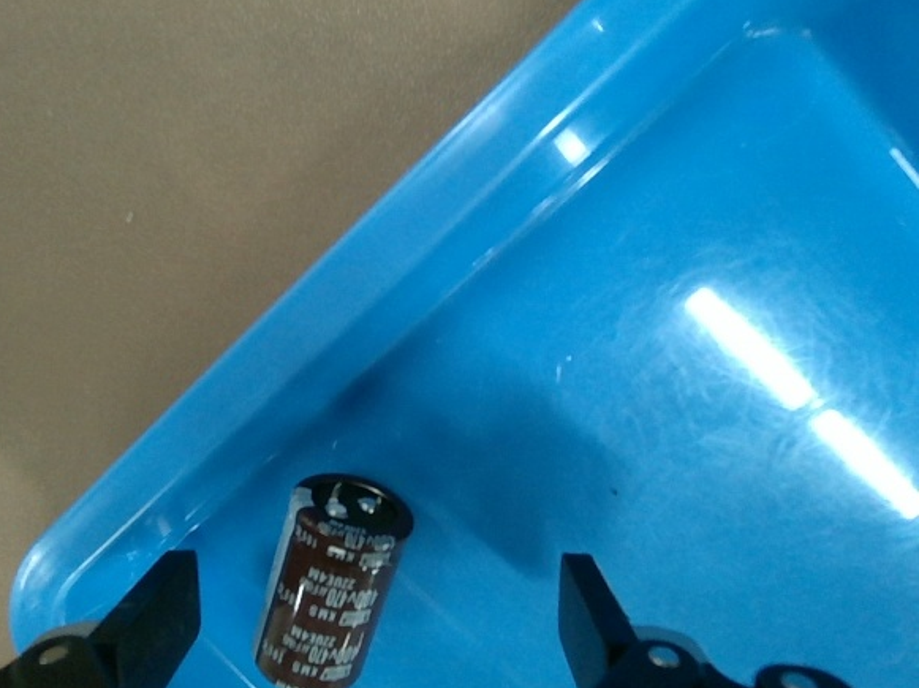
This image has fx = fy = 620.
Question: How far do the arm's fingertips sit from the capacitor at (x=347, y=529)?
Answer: approx. 36 mm

